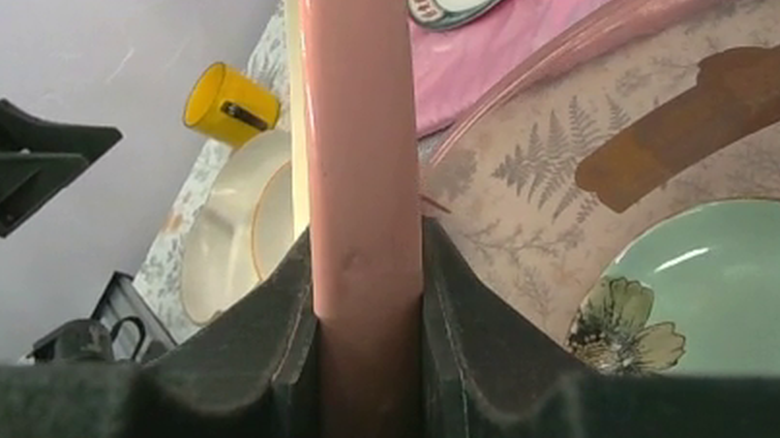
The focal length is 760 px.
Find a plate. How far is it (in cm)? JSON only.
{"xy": [345, 10], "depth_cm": 9.6}
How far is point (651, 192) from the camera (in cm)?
44.8
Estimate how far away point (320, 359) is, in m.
0.091
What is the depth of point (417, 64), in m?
0.714
